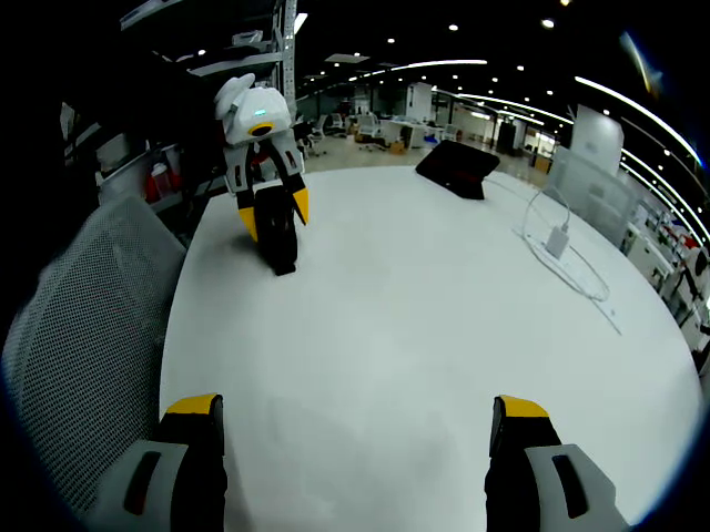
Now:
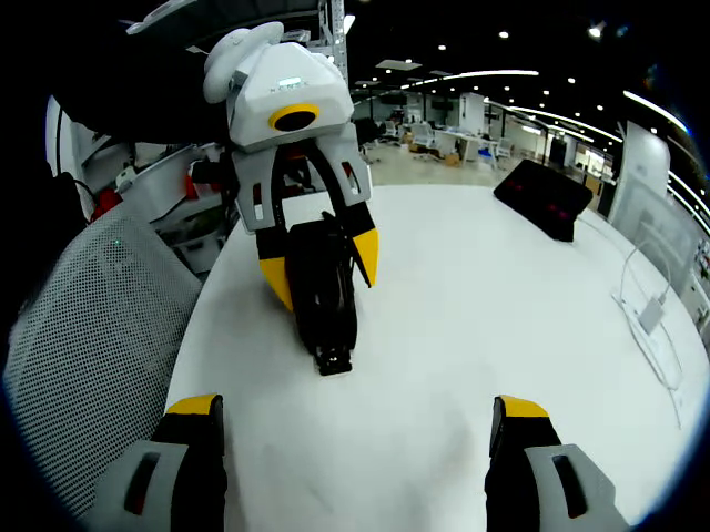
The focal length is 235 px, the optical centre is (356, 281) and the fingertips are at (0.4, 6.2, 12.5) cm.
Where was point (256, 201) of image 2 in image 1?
[237, 176]
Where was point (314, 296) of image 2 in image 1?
[271, 220]
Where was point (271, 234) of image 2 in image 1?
[245, 194]
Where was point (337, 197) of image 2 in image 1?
[283, 172]
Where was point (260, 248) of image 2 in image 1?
[239, 203]
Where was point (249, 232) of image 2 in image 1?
[232, 194]
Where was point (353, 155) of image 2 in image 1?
[292, 147]
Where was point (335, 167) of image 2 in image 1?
[282, 154]
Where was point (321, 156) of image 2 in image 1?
[273, 148]
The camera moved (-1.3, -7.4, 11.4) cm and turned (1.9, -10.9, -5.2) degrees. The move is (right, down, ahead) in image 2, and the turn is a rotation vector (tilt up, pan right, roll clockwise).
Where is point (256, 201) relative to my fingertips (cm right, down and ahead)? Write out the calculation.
Same point in image 1: (237, 176)
Lens distortion: too large to triangulate
Depth by eye ≈ 16.1 cm
Right of the camera ≈ -7.6 cm
Down from the camera ≈ -6.1 cm
Offset = (right, down, depth) − fingertips = (-7.6, -6.1, 16.1) − (0.4, 6.2, 12.5) = (-8.0, -12.3, 3.6) cm
Between the fingers? no
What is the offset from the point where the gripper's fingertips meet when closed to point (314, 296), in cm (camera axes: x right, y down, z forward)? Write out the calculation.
Same point in image 1: (271, 220)
Lens distortion: too large to triangulate
Depth by eye ≈ 16.1 cm
Right of the camera = (x − centre x) × depth / focal length = (314 − 356) × 16.1 / 235 = -2.9 cm
Down from the camera = (y − centre y) × depth / focal length = (296 − 281) × 16.1 / 235 = 1.0 cm
Offset = (right, down, depth) − fingertips = (-2.9, 1.0, 16.1) − (0.4, 6.2, 12.5) = (-3.3, -5.2, 3.6) cm
Between the fingers? no
